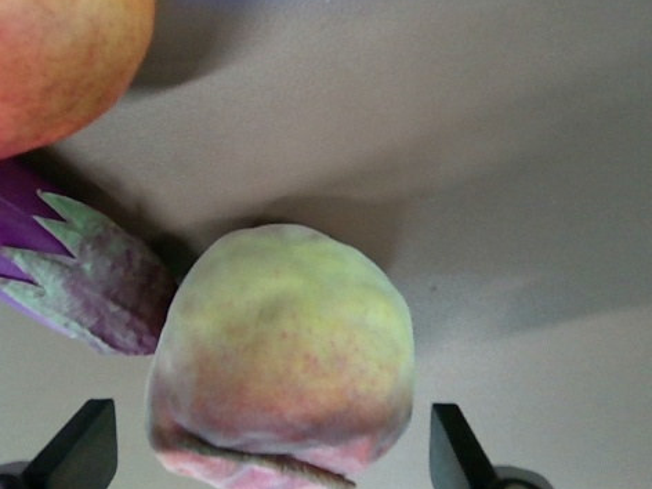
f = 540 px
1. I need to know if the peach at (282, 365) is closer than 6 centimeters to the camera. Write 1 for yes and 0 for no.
0
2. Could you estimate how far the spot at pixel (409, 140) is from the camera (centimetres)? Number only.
15.0
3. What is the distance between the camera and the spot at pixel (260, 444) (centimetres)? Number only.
12.8
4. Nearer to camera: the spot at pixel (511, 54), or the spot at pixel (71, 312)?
spot at pixel (511, 54)
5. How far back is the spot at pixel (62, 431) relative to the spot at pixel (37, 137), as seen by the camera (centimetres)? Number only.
3.5
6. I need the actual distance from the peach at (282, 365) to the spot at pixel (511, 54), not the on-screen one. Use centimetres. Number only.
9.4
